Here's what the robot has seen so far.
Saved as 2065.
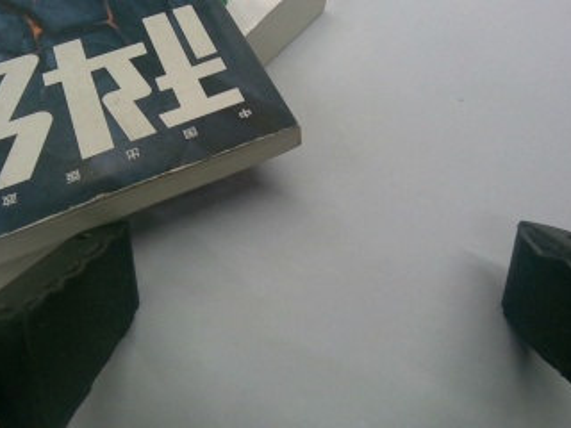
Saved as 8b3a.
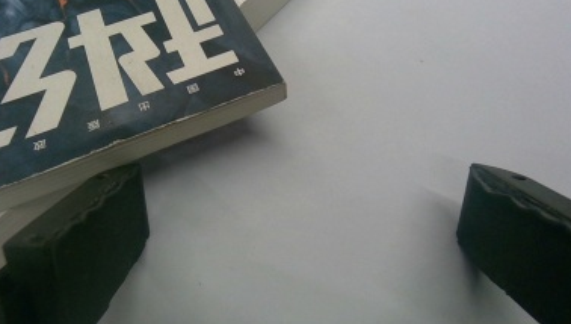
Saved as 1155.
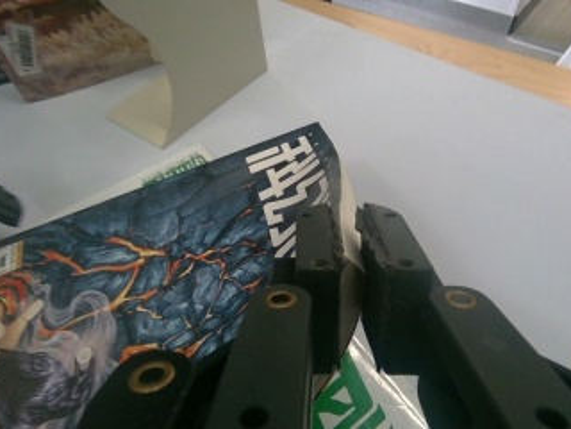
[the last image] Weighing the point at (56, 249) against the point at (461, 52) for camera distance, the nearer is the point at (56, 249).
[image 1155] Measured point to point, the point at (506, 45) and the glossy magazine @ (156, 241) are 171.3 cm apart.
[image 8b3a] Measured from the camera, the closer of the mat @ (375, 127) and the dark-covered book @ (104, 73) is the dark-covered book.
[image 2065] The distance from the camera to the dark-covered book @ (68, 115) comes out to 9.0 cm.
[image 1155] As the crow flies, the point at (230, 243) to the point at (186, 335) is 5.8 cm.
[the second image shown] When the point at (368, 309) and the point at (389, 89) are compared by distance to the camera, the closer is the point at (368, 309).
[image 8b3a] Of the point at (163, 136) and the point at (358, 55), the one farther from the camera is the point at (358, 55).
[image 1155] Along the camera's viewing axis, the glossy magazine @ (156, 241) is 24.4 cm out.
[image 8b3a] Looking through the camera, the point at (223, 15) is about 9.9 cm away.
